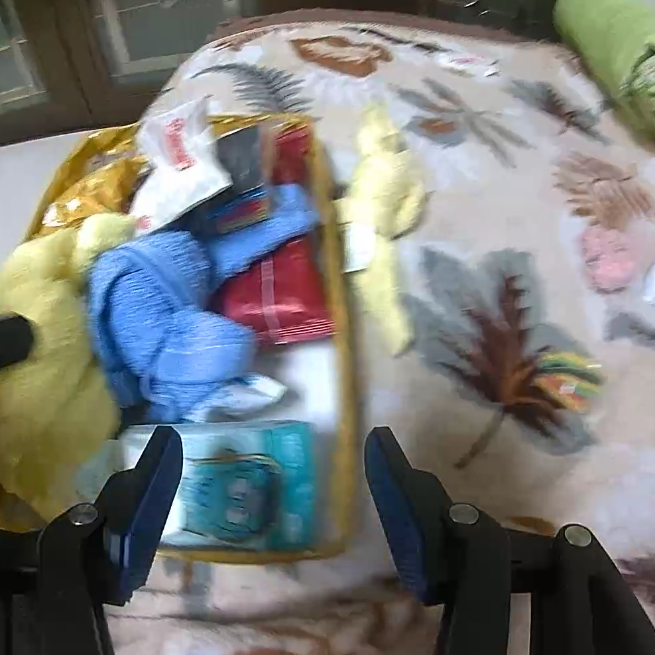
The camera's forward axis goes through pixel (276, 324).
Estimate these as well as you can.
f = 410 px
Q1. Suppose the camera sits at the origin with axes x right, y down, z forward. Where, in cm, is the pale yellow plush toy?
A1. (6.8, -8.1, 23.8)

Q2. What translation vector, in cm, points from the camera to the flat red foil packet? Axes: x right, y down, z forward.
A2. (0.3, -1.7, 21.2)

